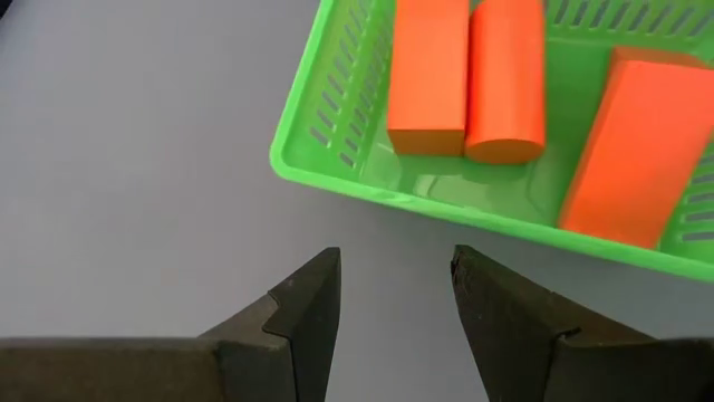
**Question:** Pixel (x=686, y=213) is how far from the camera? (in cm)
**Answer:** approx. 13cm

**Question:** Pixel (x=367, y=369) is how far from the camera? (in cm)
**Answer:** approx. 15cm

**Question:** Pixel (x=215, y=178) is how far from the camera? (in cm)
**Answer:** approx. 19cm

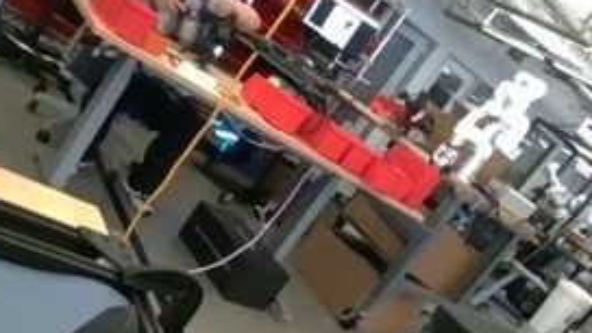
**Question:** Pixel (x=473, y=288) is how far from the camera? (in cm)
**Answer:** approx. 387cm

**Question:** Pixel (x=159, y=166) is how far from the camera? (in cm)
**Answer:** approx. 327cm

**Question:** Pixel (x=118, y=192) is how far from the camera? (in cm)
**Answer:** approx. 325cm

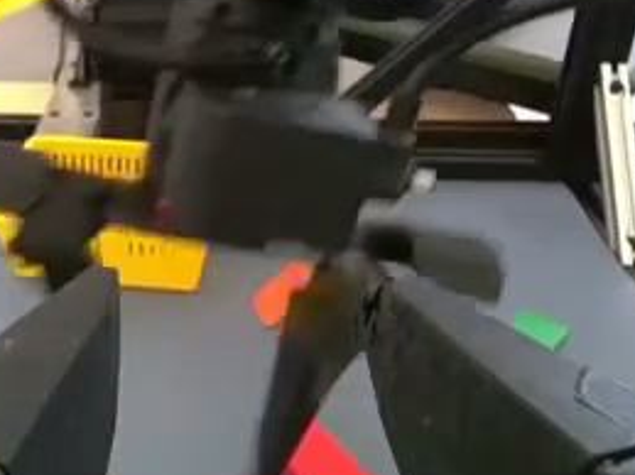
**Question:** Pixel (x=84, y=260) is how far from the camera? (in cm)
**Answer:** approx. 25cm

**Question:** Pixel (x=543, y=241) is how far from the camera? (in cm)
**Answer:** approx. 62cm

**Question:** Pixel (x=506, y=417) is how far from the camera? (in cm)
**Answer:** approx. 7cm

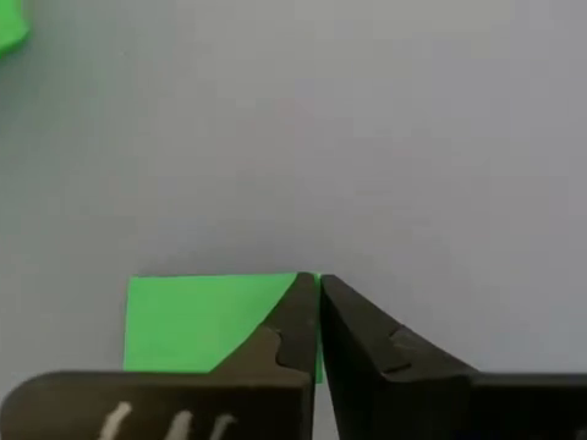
**Question:** Pixel (x=108, y=333) is how far from the camera? (in cm)
**Answer:** approx. 12cm

**Question:** Pixel (x=34, y=268) is how far from the camera? (in cm)
**Answer:** approx. 12cm

**Question:** Pixel (x=297, y=205) is how far from the camera? (in cm)
**Answer:** approx. 12cm

